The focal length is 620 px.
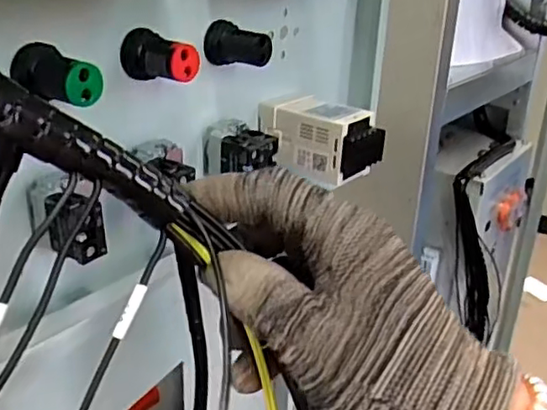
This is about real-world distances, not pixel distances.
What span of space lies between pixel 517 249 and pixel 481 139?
24.4 cm

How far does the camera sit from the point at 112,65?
1.119ft

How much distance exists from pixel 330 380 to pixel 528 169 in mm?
1034

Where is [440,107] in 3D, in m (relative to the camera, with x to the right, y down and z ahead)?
(0.213, -0.123, 0.787)

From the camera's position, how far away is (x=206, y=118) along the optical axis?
41.8 cm

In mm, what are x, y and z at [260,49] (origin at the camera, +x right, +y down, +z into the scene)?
(-8, -95, 384)

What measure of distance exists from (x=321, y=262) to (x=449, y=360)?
5.8cm

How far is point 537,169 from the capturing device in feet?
3.796

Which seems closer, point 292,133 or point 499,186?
point 292,133

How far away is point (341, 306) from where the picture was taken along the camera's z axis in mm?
219

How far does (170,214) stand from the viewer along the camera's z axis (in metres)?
0.244

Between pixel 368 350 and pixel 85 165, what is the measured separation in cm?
12.0

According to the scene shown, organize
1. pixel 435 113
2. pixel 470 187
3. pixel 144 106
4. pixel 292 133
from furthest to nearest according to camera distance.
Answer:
1. pixel 470 187
2. pixel 435 113
3. pixel 292 133
4. pixel 144 106

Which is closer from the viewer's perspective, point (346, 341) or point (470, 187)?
point (346, 341)

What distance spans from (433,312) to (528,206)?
103.3 centimetres

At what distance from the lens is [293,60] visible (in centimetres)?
47.5

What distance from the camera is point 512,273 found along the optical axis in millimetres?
1246

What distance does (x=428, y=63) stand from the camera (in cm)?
74.5

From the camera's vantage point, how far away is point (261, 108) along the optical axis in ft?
1.501

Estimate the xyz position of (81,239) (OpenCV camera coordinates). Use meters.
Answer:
(-0.093, 0.016, 0.305)

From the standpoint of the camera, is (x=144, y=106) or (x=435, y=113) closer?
(x=144, y=106)

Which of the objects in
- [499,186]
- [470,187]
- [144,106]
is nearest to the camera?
[144,106]

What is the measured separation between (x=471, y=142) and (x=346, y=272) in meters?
0.959
